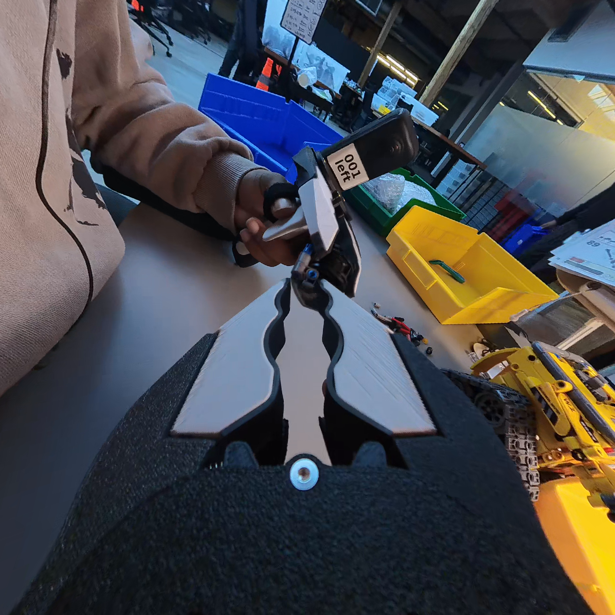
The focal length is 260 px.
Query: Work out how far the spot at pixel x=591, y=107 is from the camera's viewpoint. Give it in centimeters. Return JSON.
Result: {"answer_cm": 378.0}
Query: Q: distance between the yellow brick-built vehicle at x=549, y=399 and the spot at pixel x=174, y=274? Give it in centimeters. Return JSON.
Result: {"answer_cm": 34.5}
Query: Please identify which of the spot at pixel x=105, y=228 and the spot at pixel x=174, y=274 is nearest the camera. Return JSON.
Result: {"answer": "spot at pixel x=105, y=228"}
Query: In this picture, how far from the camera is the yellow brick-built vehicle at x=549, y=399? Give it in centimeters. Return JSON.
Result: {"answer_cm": 20.7}
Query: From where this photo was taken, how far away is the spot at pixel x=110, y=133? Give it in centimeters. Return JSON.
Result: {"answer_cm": 26.7}
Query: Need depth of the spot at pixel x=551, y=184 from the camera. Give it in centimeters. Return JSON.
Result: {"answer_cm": 374.3}
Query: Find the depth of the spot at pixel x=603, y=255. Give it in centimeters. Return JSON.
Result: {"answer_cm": 32.6}
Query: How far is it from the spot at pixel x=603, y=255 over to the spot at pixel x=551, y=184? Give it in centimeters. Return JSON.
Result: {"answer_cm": 496.3}
